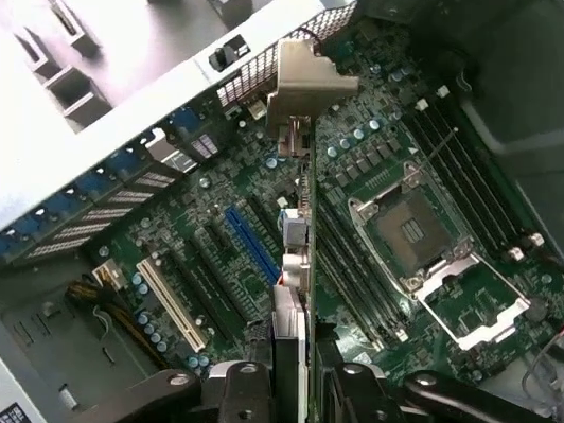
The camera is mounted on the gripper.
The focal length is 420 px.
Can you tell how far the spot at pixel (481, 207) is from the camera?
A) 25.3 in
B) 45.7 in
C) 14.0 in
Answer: C)
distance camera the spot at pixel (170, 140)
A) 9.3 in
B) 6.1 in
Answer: A)
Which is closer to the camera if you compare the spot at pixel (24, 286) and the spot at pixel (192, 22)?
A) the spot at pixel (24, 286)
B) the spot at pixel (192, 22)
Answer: A)
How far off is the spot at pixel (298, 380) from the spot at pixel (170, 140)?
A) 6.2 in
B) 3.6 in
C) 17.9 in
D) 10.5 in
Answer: A)
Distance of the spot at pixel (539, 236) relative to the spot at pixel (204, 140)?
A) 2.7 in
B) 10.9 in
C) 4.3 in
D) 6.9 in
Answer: B)
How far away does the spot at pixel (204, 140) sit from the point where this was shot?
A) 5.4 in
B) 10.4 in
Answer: B)
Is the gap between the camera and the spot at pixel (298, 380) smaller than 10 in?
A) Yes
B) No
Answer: A)
